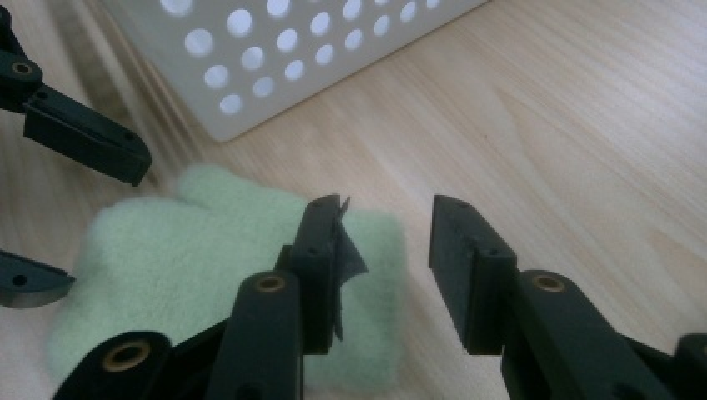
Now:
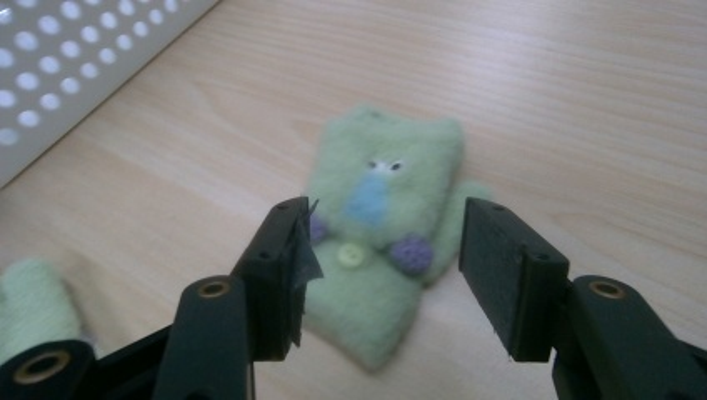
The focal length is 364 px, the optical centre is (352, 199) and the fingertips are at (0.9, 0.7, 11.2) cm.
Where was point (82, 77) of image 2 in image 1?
[370, 32]
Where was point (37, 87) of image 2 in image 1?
[324, 34]
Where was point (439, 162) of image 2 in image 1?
out of view
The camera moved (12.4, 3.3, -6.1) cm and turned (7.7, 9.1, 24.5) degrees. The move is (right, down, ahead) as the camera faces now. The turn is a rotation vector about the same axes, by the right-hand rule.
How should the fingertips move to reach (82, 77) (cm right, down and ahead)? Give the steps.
Same point in image 1: (370, 32)
Lens distortion: small
With the camera's turn undone = (370, 32) rotated by (-7.7, -9.1, -24.5) degrees = (255, 104)
Parallax in x = 255 - 82 = 173 px
Pixels from centre = 255 - 352 = -97 px
Depth = (focal length · move right - pixels from centre · move ahead) / parallax = (364 · 12.4 - (-97) · (-6.1)) / 173 = (4513.6 - 591.7) / 173 = 3921.9 / 173 = 22.7 cm
Right of the camera ≈ -17.1 cm
Down from the camera ≈ -7.7 cm
Offset = (right, down, depth) - fingertips = (-17.1, -7.7, 22.7) - (0.9, 0.7, 11.2) = (-18.0, -8.4, 11.5) cm
Would closing now pinch that exact spot? no
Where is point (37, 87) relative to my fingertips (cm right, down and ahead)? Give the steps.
Same point in image 1: (324, 34)
Lens distortion: small
With the camera's turn undone = (324, 34) rotated by (-7.7, -9.1, -24.5) degrees = (213, 121)
Parallax in x = 213 - 37 = 176 px
Pixels from centre = 213 - 352 = -139 px
Depth = (focal length · move right - pixels from centre · move ahead) / parallax = (364 · 12.4 - (-139) · (-6.1)) / 176 = (4513.6 - 847.9) / 176 = 3665.7 / 176 = 20.8 cm
Right of the camera ≈ -18.2 cm
Down from the camera ≈ -6.5 cm
Offset = (right, down, depth) - fingertips = (-18.2, -6.5, 20.8) - (0.9, 0.7, 11.2) = (-19.1, -7.2, 9.6) cm
Would closing now pinch that exact spot? no
